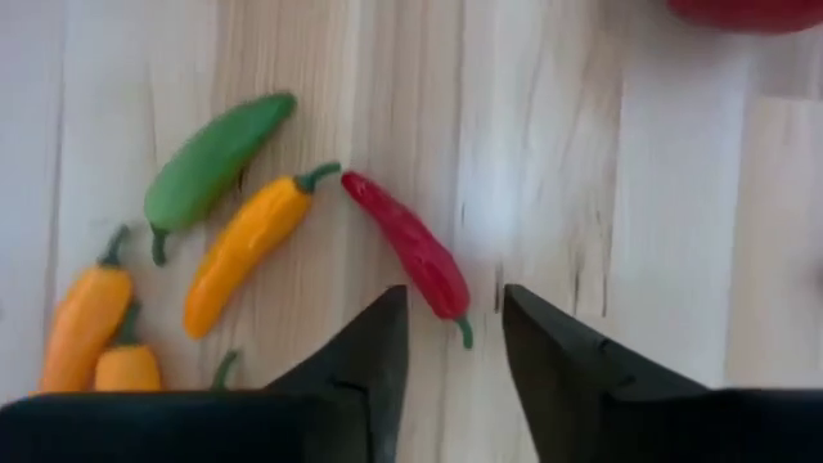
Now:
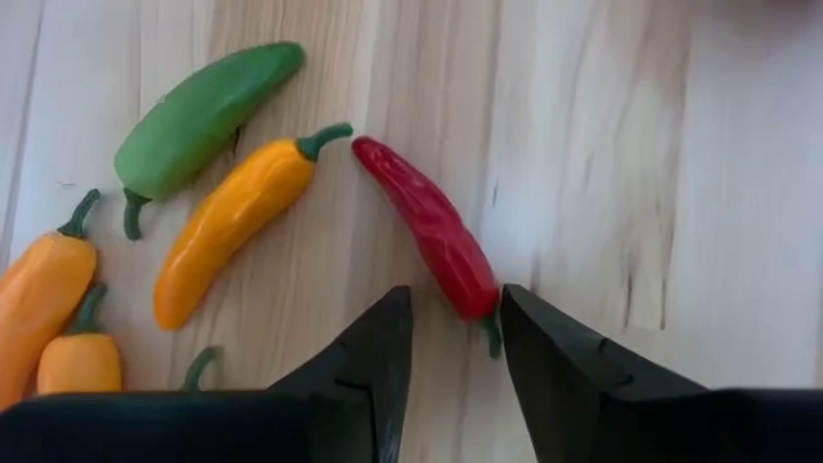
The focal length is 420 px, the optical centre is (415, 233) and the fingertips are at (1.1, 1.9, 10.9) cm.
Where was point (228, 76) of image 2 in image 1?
[234, 126]
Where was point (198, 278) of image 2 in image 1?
[219, 295]
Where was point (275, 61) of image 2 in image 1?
[273, 110]
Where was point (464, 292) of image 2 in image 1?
[440, 298]
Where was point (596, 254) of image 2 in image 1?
[548, 257]
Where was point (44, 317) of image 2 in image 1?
[93, 333]
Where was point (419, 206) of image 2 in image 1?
[400, 230]
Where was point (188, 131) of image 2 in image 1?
[203, 175]
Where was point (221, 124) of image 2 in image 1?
[230, 166]
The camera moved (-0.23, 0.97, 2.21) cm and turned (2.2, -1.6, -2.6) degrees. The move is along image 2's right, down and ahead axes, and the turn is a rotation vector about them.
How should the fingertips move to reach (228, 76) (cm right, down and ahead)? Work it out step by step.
Same point in image 1: (234, 126)
Lens distortion: small
Corrected for the turn = (234, 126) rotated by (-2.2, 1.6, 2.6) degrees = (254, 136)
Disparity in y = 136 - 76 = 60 px
Pixels from centre = 136 - 233 = -97 px
Depth = (focal length * move down - pixels from centre * move ahead) / disparity = (420 * 0.97 - (-97) * 2.21) / 60 = (407.4 - (-214.37)) / 60 = 621.77 / 60 = 10.4 cm
Right of the camera = (x - centre x) * depth / focal length = (228 - 415) * 10.4 / 420 = -4.6 cm
Down from the camera = (y - centre y) * depth / focal length = (76 - 233) * 10.4 / 420 = -3.9 cm
Offset = (right, down, depth) - fingertips = (-4.6, -3.9, 10.4) - (1.1, 1.9, 10.9) = (-5.7, -5.8, -0.5) cm
Between the fingers? no
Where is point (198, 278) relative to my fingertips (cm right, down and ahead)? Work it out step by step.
Same point in image 1: (219, 295)
Lens distortion: small
Corrected for the turn = (219, 295) rotated by (-2.2, 1.6, 2.6) degrees = (229, 302)
Disparity in x = 229 - 198 = 31 px
Pixels from centre = 229 - 415 = -186 px
Depth = (focal length * move right - pixels from centre * move ahead) / disparity = (420 * (-0.23) - (-186) * 2.21) / 31 = (-96.6 - (-411.06)) / 31 = 314.46 / 31 = 10.1 cm
Right of the camera = (x - centre x) * depth / focal length = (198 - 415) * 10.1 / 420 = -5.2 cm
Down from the camera = (y - centre y) * depth / focal length = (278 - 233) * 10.1 / 420 = 1.1 cm
Offset = (right, down, depth) - fingertips = (-5.2, 1.1, 10.1) - (1.1, 1.9, 10.9) = (-6.3, -0.8, -0.8) cm
Between the fingers? no
